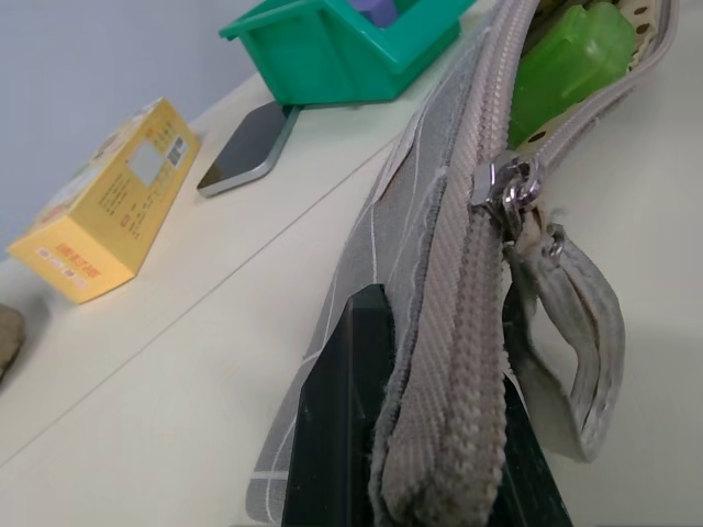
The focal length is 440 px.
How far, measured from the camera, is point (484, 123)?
2.97 inches

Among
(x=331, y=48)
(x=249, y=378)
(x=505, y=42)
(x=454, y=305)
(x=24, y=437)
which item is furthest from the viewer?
(x=331, y=48)

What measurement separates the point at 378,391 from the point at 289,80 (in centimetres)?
34.6

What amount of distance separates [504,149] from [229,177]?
29.3 cm

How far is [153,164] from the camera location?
1.230ft

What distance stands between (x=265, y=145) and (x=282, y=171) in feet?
0.147

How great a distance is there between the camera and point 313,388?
0.066m

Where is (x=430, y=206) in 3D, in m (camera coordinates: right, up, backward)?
(0.013, 0.010, -0.072)

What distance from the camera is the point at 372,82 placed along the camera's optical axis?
11.87 inches

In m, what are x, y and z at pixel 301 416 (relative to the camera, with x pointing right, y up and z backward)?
(-0.007, -0.022, -0.064)

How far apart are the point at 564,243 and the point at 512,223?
13mm

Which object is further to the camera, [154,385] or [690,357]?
[154,385]

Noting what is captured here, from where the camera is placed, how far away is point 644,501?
0.088 m

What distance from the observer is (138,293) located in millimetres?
292

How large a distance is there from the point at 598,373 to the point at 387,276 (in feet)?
0.159

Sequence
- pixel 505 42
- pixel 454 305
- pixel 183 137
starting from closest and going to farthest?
pixel 454 305 < pixel 505 42 < pixel 183 137

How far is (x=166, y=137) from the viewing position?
1.332 ft

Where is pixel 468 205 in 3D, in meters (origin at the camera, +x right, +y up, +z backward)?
(0.018, 0.009, -0.067)

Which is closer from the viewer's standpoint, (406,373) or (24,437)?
(406,373)

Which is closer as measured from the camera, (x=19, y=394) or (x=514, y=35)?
(x=514, y=35)

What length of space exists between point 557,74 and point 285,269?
0.149 meters

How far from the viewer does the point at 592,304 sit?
0.079 m

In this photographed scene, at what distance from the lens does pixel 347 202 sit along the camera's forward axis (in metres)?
0.244
